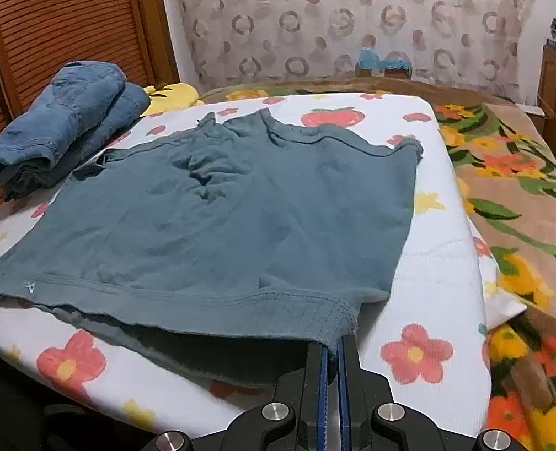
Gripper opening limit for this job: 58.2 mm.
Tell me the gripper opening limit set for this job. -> The gripper opening limit is 58.2 mm.
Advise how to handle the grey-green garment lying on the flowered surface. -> Pinch one layer at an edge and lift slowly so the soft cloth doesn't bunch up.
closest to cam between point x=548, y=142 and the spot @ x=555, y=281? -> the spot @ x=555, y=281
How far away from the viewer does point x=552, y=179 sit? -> 68.5 cm
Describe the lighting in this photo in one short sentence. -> The scene is lit brightly enough to see the cloth and its surroundings clearly.
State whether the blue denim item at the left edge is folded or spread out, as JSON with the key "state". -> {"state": "folded"}
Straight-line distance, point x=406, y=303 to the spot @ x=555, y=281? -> 47.8 cm
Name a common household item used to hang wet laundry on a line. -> Clothes pegs
